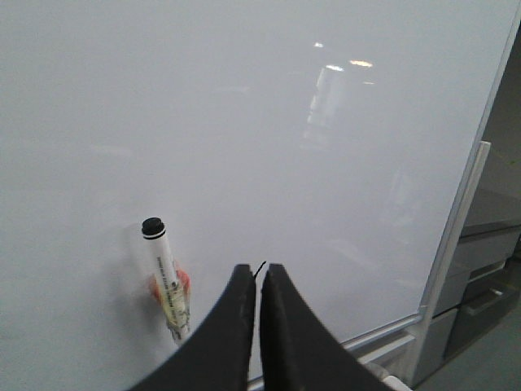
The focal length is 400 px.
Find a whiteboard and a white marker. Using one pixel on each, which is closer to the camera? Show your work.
Whiteboard: at (297, 134), depth ≈ 36.4 cm
White marker: at (172, 300), depth ≈ 29.4 cm
Compare the depths: 29.4 < 36.4
Answer: white marker
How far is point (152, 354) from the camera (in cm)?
33.0
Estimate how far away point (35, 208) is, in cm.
23.8
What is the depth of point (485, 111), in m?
0.613
